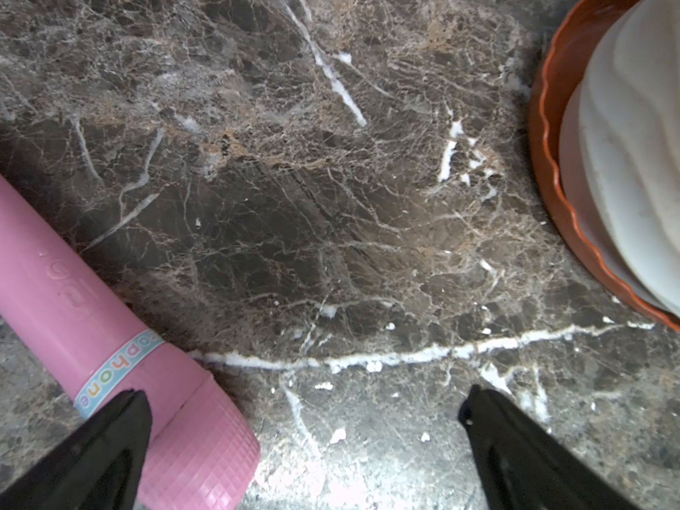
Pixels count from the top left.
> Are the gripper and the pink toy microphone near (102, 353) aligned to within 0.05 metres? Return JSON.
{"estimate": false}
